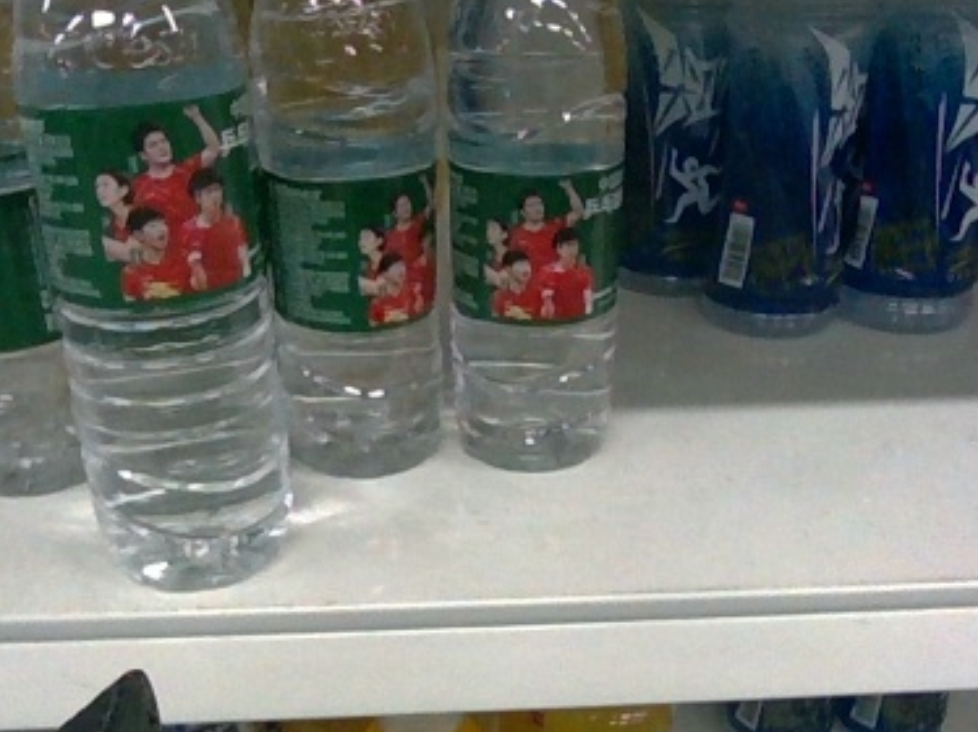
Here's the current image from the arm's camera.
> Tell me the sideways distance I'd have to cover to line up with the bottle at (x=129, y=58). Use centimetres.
10.3 cm to the left
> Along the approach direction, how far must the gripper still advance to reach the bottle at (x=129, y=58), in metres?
Approx. 0.200 m
